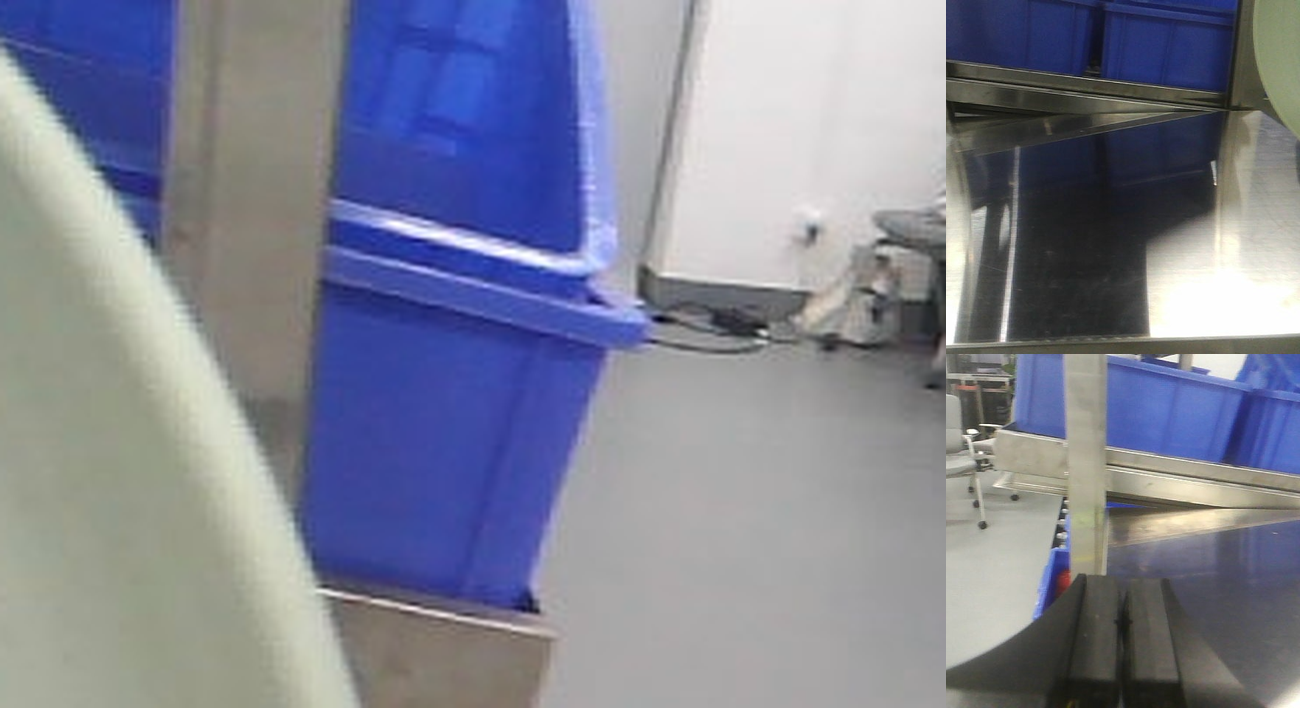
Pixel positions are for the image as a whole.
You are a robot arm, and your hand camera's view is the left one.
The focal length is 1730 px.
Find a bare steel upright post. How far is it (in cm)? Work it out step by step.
Pixel: (268, 33)
Endpoints: (170, 95), (337, 110)
Apparent span = √((337 - 170)² + (110 - 95)²) = 168 px
Real span ≈ 6.1 cm
Distance = focal length × real span / apparent span = 1730 × 6.1 / 168 = 62.8 cm
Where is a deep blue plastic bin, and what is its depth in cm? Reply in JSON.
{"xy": [452, 177], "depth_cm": 101.9}
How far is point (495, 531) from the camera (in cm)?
77.1
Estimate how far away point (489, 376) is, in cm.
74.5
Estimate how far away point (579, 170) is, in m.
0.800
